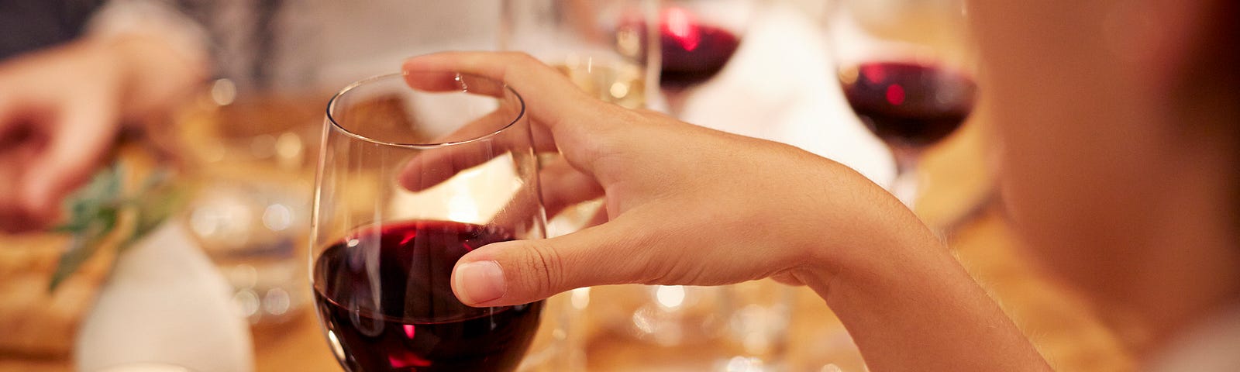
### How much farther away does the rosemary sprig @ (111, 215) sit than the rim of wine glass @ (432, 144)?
Depth difference is 155 millimeters.

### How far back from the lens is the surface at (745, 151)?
It's 448 millimeters away.

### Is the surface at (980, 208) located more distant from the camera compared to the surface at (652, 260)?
yes

